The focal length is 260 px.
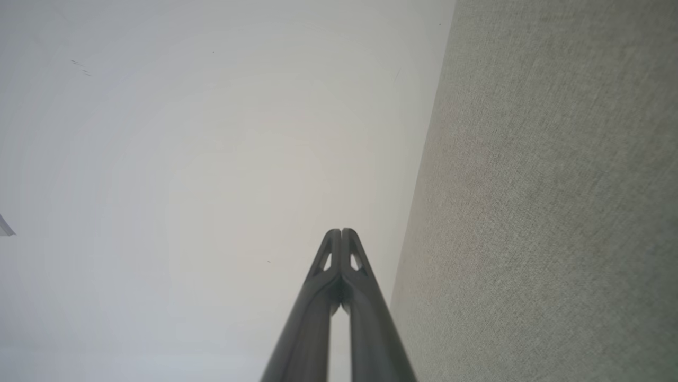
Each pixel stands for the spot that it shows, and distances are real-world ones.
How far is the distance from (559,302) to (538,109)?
0.372ft

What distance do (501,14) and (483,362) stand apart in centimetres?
28.0

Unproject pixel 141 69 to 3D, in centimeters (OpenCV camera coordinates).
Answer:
(-33.8, -20.9, 43.2)

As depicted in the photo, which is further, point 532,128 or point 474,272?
point 474,272

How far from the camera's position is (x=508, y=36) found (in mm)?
185

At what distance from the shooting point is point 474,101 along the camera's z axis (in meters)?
0.233

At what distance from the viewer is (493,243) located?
199mm

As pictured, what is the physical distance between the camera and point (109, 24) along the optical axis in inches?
15.66

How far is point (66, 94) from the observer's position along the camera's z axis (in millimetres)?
430

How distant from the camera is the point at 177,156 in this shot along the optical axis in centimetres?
50.1

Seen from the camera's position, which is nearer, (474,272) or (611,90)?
(611,90)

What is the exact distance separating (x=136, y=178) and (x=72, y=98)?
6.68 inches

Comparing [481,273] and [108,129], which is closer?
[481,273]

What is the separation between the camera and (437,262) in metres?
0.305

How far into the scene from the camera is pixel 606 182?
0.116 metres

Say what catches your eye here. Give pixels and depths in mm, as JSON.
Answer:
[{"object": "pale wall", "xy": [159, 159], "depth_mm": 499}]

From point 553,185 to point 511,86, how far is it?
7.9cm

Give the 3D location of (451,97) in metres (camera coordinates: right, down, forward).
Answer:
(0.126, -0.104, 0.286)
